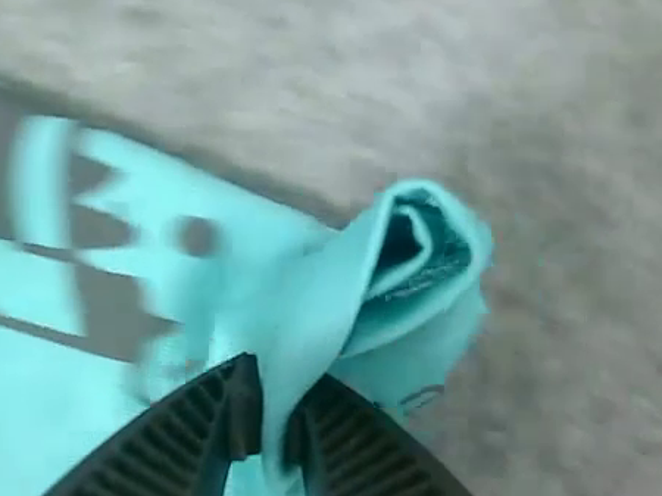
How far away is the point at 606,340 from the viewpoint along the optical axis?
0.580 feet

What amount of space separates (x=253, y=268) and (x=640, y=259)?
0.329 feet

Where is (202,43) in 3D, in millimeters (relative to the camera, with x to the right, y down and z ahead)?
(-30, -48, 156)

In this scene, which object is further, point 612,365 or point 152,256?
point 612,365

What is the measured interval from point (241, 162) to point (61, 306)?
0.054m

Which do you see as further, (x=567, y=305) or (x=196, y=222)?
(x=567, y=305)

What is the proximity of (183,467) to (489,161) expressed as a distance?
0.350 ft

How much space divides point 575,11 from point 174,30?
0.095 metres

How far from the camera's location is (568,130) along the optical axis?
0.167 meters

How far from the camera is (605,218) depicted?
171 millimetres

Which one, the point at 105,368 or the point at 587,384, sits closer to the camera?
the point at 105,368

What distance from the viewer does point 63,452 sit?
158mm

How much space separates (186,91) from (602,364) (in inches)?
5.03

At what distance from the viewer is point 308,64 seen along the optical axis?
0.520 feet

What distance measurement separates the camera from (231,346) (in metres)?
0.152

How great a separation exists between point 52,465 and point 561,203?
141 millimetres

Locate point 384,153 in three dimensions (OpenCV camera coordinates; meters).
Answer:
(0.013, -0.023, 0.164)

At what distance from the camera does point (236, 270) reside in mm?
152

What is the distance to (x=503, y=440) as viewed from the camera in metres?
0.179

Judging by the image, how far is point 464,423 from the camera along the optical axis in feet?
0.581

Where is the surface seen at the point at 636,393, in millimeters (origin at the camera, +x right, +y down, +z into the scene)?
(82, 39, 180)
